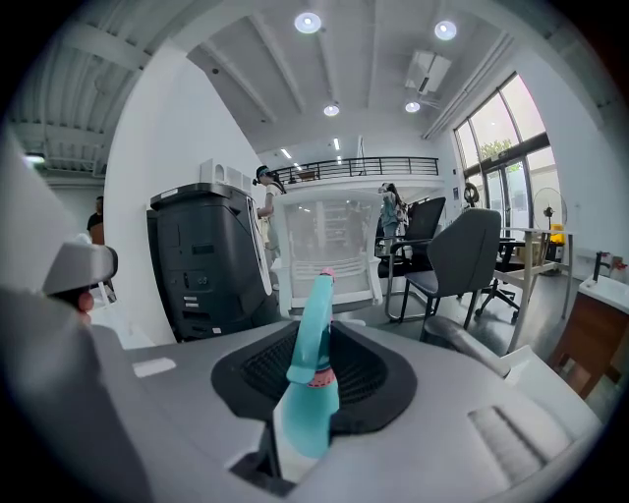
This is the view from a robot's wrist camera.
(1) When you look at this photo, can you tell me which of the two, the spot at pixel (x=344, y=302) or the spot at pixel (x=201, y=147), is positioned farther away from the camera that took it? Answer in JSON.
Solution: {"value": "spot at pixel (x=201, y=147)"}
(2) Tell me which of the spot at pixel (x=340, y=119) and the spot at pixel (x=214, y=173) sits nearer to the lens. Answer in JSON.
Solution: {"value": "spot at pixel (x=214, y=173)"}
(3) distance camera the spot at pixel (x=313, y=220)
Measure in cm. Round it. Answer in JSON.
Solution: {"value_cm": 58}
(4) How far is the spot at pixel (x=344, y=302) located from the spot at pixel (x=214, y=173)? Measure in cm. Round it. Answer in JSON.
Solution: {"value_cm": 233}
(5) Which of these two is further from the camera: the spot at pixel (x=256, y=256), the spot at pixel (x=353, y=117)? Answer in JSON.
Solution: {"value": "spot at pixel (x=353, y=117)"}
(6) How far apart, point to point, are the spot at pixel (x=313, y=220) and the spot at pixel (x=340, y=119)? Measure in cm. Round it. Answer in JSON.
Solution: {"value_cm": 610}
